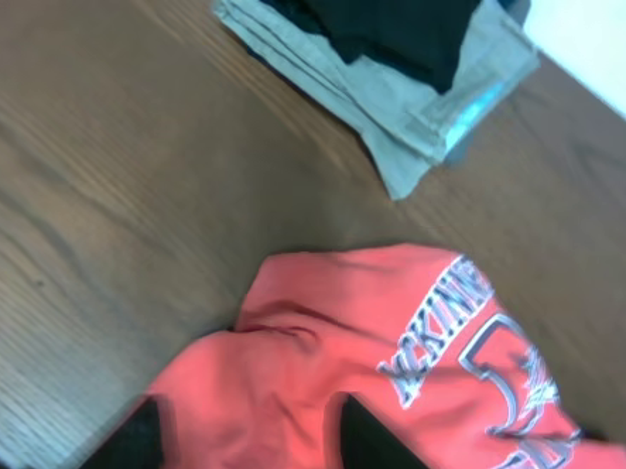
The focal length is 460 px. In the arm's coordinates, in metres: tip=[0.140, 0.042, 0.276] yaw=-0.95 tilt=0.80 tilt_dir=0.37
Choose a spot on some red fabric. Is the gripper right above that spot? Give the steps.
Red fabric: at (252, 389)
Going straight down, the gripper lands at: (159, 406)
Gap right in the picture ≈ 0.070 m
Gap up in the picture ≈ 0.014 m
Picture right, in the arm's axes = (cos(yaw), sin(yaw)) = (cos(-0.95), sin(-0.95)) = (0.582, -0.813)
Picture up, in the arm's axes = (-sin(yaw), cos(yaw)) = (0.813, 0.582)
Move = gap right * picture right + gap up * picture up = 0.070 * (0.582, -0.813) + 0.014 * (0.813, 0.582) = (0.052, -0.049) m
Goal = tip + move = (0.140, 0.042) + (0.052, -0.049) = (0.192, -0.007) m
Length of the move = sqrt(0.052^2 + (-0.049)^2) = 0.071 m
Lined up (within 0.02 m)? 0.071 >= 0.02, so no
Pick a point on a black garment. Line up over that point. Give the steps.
Black garment: at (409, 33)
Going straight down, the gripper lands at: (159, 406)
Gap right in the picture ≈ 0.198 m
Gap up in the picture ≈ 0.329 m
Picture right, in the arm's axes = (cos(yaw), sin(yaw)) = (cos(-0.95), sin(-0.95)) = (0.582, -0.813)
Picture up, in the arm's axes = (-sin(yaw), cos(yaw)) = (0.813, 0.582)
Move = gap right * picture right + gap up * picture up = 0.198 * (0.582, -0.813) + 0.329 * (0.813, 0.582) = (0.383, 0.031) m
Goal = tip + move = (0.140, 0.042) + (0.383, 0.031) = (0.523, 0.073) m
Length of the move = sqrt(0.383^2 + 0.031^2) = 0.384 m
Lined up before moving (within 0.02 m)? 0.384 >= 0.02, so no
